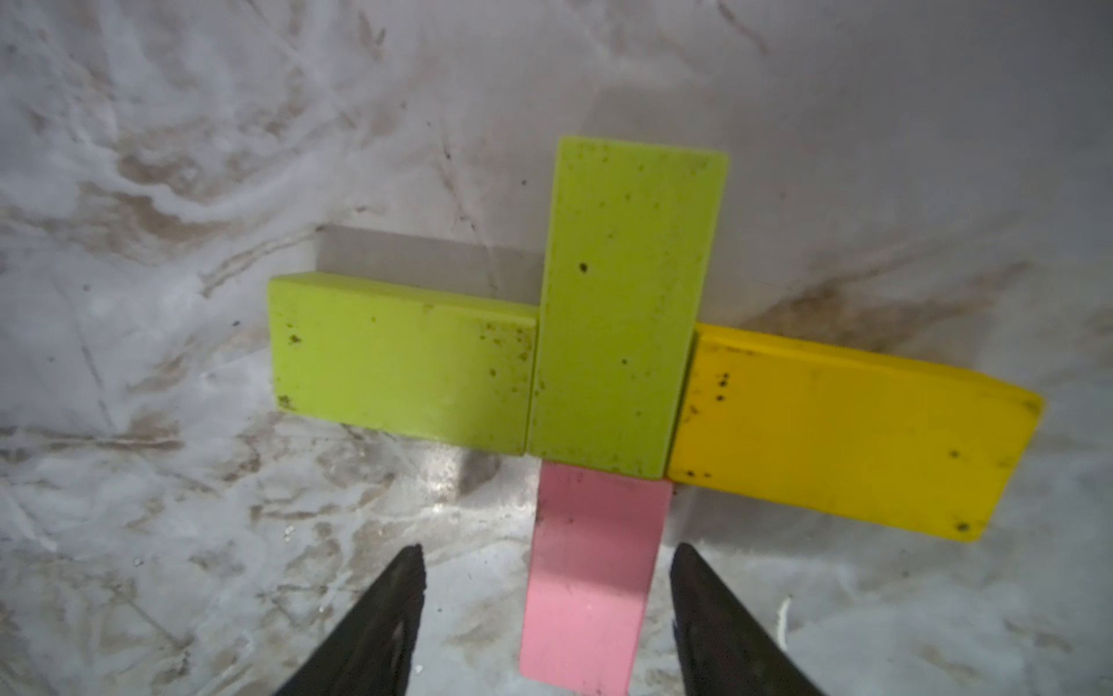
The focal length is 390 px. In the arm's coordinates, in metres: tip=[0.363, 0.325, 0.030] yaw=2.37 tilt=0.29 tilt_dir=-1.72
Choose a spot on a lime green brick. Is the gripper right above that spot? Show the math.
Lime green brick: pixel (407, 361)
Going straight down, the gripper lands at: (551, 567)
Gap right in the picture ≈ -0.030 m
Gap up in the picture ≈ 0.049 m
Picture right, in the arm's axes = (cos(yaw), sin(yaw)) = (cos(2.37), sin(2.37)) = (-0.717, 0.697)
Picture up, in the arm's axes = (-sin(yaw), cos(yaw)) = (-0.697, -0.717)
Move = gap right · picture right + gap up · picture up = -0.030 · (-0.717, 0.697) + 0.049 · (-0.697, -0.717) = (-0.013, -0.056) m
Target = tip + move = (0.363, 0.325) + (-0.013, -0.056) = (0.350, 0.269) m
Distance to move = √((-0.013)² + (-0.056)²) = 0.057 m
Lined up (within 0.02 m)? 0.057 ≥ 0.02, so no
